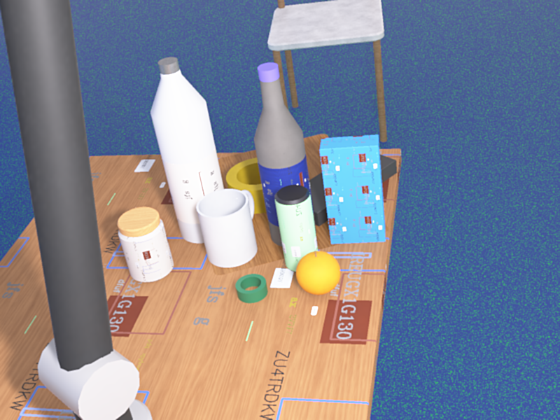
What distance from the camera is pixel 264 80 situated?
45.51 inches

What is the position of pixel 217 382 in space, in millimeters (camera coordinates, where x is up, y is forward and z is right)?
(-231, 1062, -84)

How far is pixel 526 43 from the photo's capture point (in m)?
3.791

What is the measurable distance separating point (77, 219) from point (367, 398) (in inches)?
17.18

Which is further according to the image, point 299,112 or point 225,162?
point 299,112

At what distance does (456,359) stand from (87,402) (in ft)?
4.787

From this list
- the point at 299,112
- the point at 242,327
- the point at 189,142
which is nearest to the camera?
the point at 242,327

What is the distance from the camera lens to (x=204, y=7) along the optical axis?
191.61 inches

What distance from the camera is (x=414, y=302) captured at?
2364 mm

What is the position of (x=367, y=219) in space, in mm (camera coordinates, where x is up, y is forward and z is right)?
(-15, 1249, 138)

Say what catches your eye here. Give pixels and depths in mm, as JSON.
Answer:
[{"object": "box", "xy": [353, 189], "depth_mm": 1220}]

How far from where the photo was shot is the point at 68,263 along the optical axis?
824mm

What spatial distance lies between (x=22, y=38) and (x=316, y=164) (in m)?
0.841

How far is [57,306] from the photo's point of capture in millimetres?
850

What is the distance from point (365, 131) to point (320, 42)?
0.482 metres

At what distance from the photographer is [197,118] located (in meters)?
1.222

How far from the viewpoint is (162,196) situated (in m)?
1.481

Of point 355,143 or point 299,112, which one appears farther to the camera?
point 299,112
